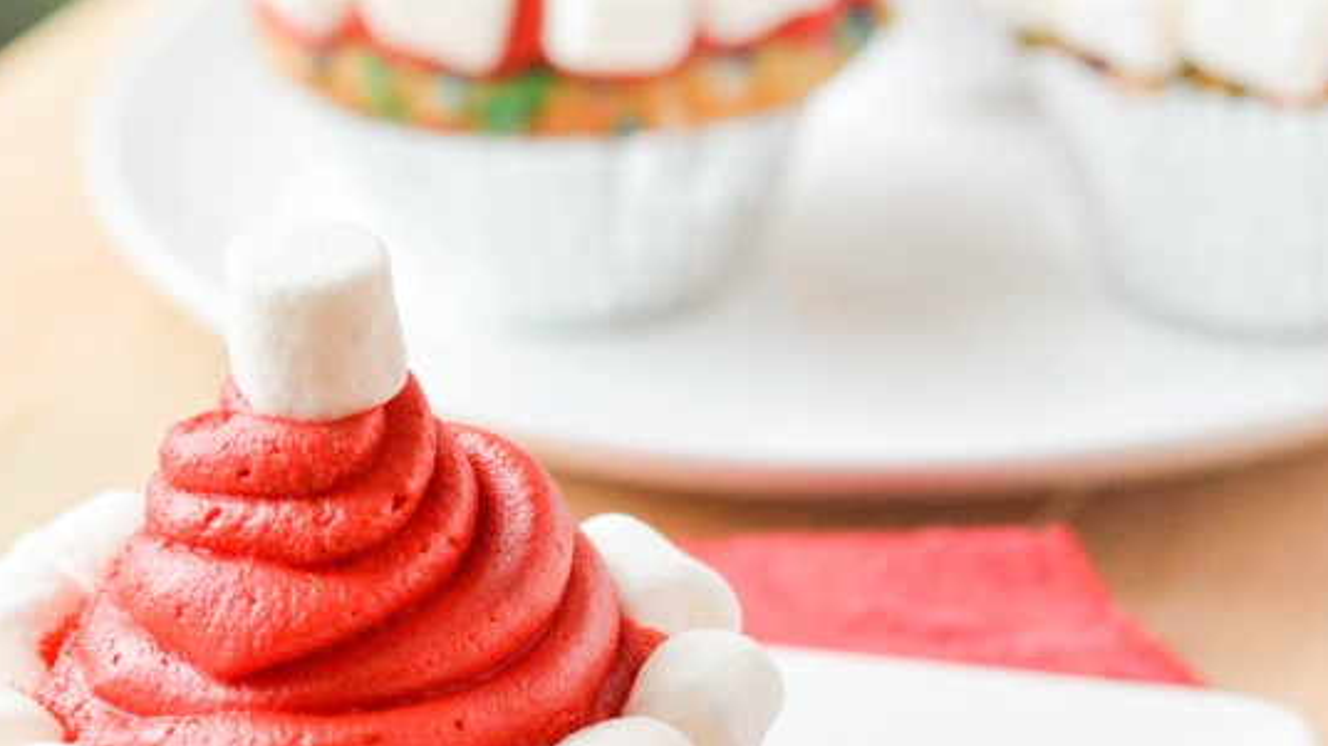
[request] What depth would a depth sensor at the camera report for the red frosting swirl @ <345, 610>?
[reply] 41.4 cm
